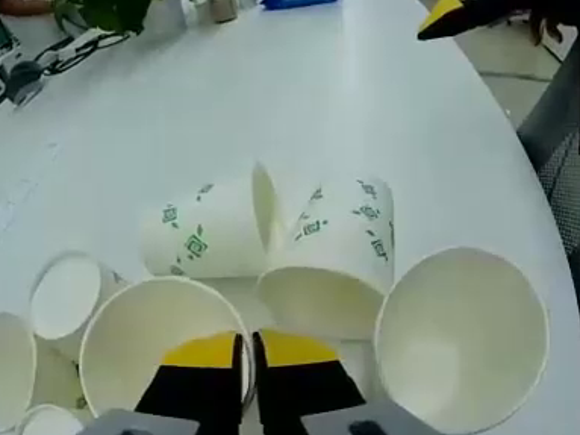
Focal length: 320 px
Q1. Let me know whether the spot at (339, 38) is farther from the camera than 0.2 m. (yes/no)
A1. Yes.

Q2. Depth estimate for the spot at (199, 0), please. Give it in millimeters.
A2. 569 mm.

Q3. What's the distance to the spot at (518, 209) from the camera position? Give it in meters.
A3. 0.214 m.

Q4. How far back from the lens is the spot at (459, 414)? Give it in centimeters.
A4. 13.5 cm.

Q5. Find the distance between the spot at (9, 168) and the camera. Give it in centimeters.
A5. 37.5 cm.

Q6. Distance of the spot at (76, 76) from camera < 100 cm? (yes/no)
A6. Yes.

